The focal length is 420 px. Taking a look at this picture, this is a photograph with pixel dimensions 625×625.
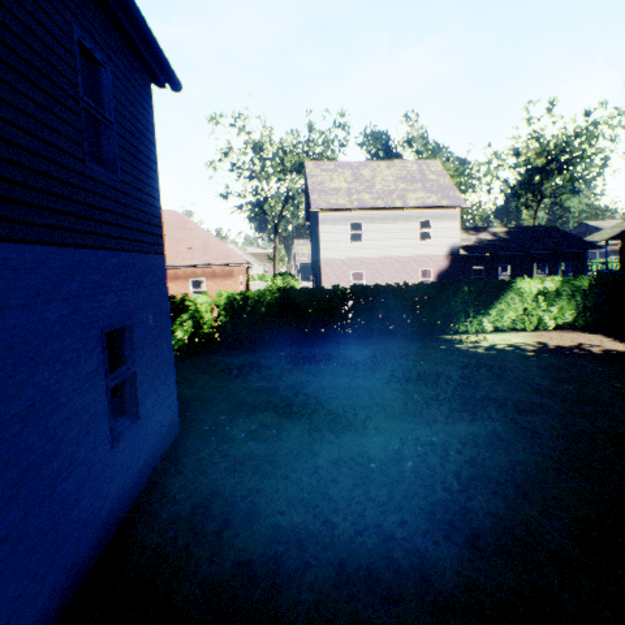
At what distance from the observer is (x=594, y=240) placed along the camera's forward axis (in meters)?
43.9

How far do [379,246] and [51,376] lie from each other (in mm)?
26716

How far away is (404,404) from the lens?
9.23 metres

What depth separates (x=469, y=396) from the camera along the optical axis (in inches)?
374

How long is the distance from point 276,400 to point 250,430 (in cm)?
179

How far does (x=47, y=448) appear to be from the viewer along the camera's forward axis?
407cm

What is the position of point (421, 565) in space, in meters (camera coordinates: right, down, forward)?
(1.17, 2.68, 4.42)

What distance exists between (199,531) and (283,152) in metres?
42.3

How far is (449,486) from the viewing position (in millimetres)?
5874

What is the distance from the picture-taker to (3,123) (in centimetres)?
362

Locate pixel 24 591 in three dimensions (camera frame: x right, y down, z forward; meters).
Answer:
(-2.35, 2.29, 3.66)

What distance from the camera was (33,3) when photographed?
162 inches

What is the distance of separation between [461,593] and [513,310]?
48.0 ft

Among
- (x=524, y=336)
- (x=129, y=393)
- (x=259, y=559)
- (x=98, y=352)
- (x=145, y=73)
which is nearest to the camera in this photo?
(x=259, y=559)

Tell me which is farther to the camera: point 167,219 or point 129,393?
point 167,219

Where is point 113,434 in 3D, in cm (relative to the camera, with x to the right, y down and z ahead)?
(-248, 153, 549)

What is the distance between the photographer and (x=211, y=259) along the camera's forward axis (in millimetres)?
28808

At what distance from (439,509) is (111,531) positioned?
409 cm

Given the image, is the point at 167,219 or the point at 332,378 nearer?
the point at 332,378

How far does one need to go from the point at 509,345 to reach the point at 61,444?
14.1 meters

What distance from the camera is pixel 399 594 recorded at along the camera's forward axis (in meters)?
4.07

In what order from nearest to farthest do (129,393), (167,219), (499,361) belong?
(129,393)
(499,361)
(167,219)

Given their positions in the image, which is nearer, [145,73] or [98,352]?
[98,352]
